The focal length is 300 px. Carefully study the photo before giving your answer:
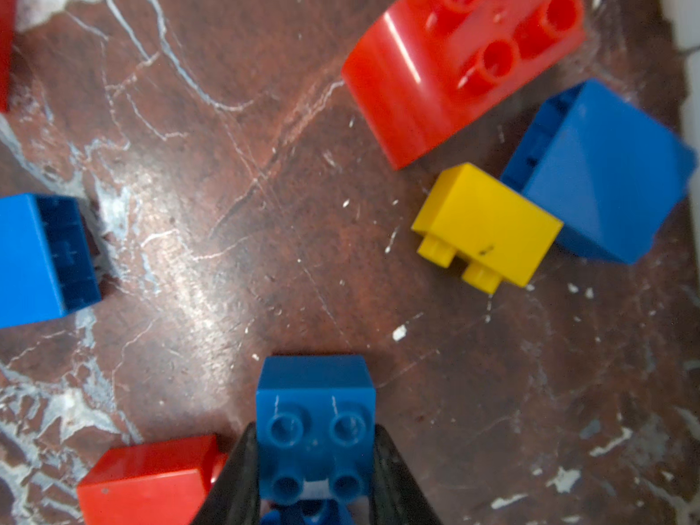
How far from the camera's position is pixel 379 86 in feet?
0.268

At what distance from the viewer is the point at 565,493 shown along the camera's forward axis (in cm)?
12.3

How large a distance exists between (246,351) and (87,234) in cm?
6.1

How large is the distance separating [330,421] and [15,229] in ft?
0.311

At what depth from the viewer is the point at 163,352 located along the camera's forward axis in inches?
3.66

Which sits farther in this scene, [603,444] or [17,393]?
[603,444]

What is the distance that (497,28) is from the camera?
7.6 cm

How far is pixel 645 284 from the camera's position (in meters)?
0.115

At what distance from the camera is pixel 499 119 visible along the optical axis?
0.326 feet

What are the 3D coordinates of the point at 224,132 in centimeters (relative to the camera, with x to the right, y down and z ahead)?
(-3.8, -3.7, 8.7)

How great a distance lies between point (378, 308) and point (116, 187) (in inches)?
3.54

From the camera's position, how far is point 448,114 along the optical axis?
7.9cm

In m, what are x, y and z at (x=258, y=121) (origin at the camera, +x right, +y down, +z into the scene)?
(-0.028, -0.040, 0.088)

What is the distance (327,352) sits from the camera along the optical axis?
0.101 metres

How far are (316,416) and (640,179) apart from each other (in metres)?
0.104

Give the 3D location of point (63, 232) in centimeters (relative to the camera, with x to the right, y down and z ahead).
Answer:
(-8.3, -0.8, 7.7)

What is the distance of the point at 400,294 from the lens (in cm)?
10.3

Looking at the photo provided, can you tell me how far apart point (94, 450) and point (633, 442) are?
0.193m

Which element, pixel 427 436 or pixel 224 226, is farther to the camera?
pixel 427 436

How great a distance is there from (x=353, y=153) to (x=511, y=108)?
5.0 centimetres

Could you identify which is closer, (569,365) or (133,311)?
(133,311)
